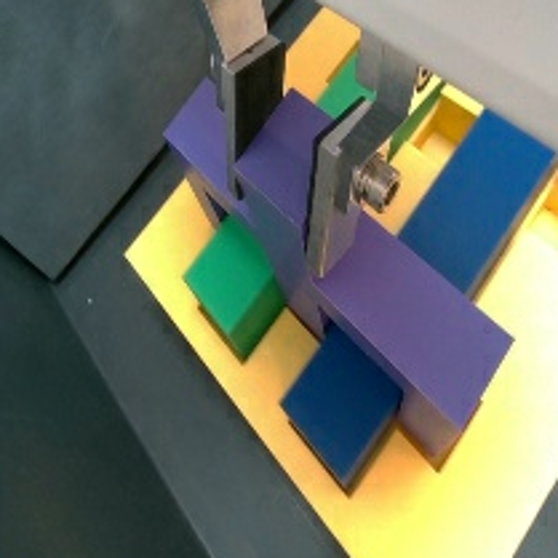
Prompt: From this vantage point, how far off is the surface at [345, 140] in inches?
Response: Estimated at 4.6 inches.

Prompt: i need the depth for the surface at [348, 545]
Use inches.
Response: Estimated at 7.2 inches.

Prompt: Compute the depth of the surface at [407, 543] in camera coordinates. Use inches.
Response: It's roughly 7.1 inches from the lens.

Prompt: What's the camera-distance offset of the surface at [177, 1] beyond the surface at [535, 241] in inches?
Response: It's 5.0 inches deeper.

